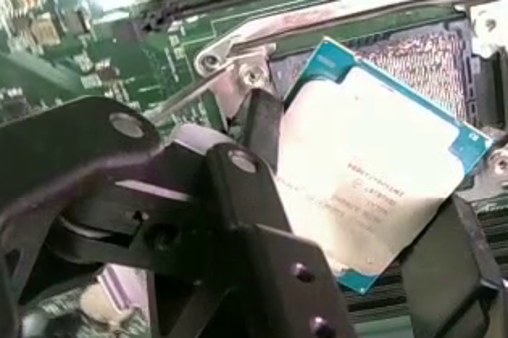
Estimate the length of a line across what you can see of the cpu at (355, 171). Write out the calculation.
Actual span ≈ 4.2 cm
Edge pixels: (281, 123), (430, 219)
Apparent span = √((430 − 281)² + (219 − 123)²) = 177 px
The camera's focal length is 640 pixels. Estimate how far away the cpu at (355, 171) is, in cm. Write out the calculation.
Depth = focal length × actual span ÷ apparent span = 640 × 4.2 ÷ 177 = 15.2 cm
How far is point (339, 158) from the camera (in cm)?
14.3
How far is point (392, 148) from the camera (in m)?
0.142
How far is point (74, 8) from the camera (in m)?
0.186
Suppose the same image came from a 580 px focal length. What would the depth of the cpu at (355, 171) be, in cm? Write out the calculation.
Depth = focal length × actual span ÷ apparent span = 580 × 4.2 ÷ 177 = 13.8 cm
